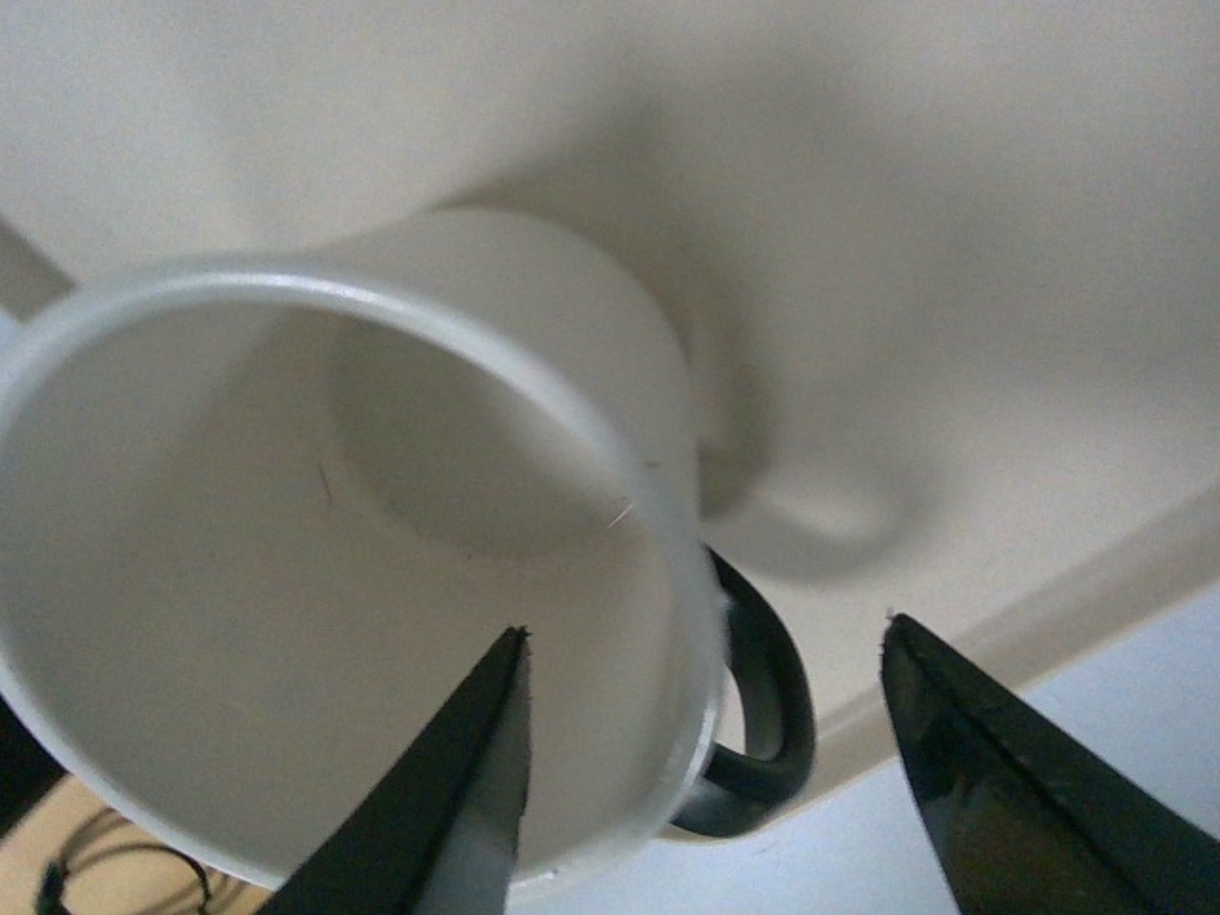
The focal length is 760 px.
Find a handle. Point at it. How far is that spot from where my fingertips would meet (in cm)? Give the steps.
Where the fingertips would meet: at (670, 637), depth: about 10.0 cm
Handle: at (767, 711), depth: about 12.4 cm
Forward = object depth - fingertip depth = 12.4 - 10.0 = 2.4 cm
Right of the fingertips: about 1.8 cm
Down from the fingertips: about 1.8 cm
Distance = sqrt(forward^2 + right^2 + down^2) = sqrt(2.4^2 + 1.8^2 + 1.8^2) = 3.5 cm
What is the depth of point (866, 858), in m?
0.213
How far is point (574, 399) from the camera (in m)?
0.074
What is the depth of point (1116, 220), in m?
0.142
